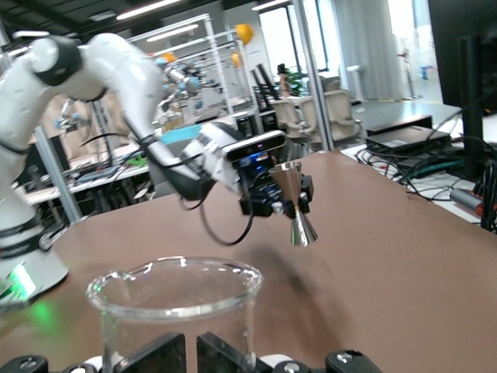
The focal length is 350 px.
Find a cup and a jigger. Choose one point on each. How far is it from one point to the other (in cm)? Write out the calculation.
Cup: at (179, 355), depth ≈ 9.7 cm
Jigger: at (285, 174), depth ≈ 53.4 cm
Gap across the image ≈ 14.7 cm
Depth gap = 53.4 - 9.7 = 43.7 cm
Total distance = √(gap across the image² + depth gap²) = √(14.7² + 43.7²) = 46.1 cm
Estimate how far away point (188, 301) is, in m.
0.133
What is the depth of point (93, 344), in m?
0.639
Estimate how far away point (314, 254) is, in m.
0.717
